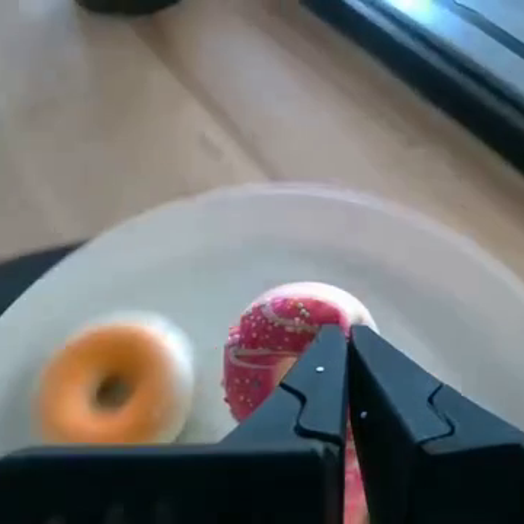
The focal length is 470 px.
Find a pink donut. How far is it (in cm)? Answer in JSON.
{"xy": [274, 332], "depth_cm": 11.4}
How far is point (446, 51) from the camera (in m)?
0.244
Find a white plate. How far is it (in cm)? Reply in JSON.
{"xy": [187, 261], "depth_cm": 18.3}
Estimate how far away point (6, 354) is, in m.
0.152
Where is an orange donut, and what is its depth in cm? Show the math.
Position in the image: (118, 377)
Edges: (41, 379), (192, 379)
Size in pixels = 192 - 41 = 151 px
True size ~ 4.6 cm
Distance from the camera = focal length * true size / size in pixels = 470 * 4.6 / 151 = 14.3 cm
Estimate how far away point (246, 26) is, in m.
0.281
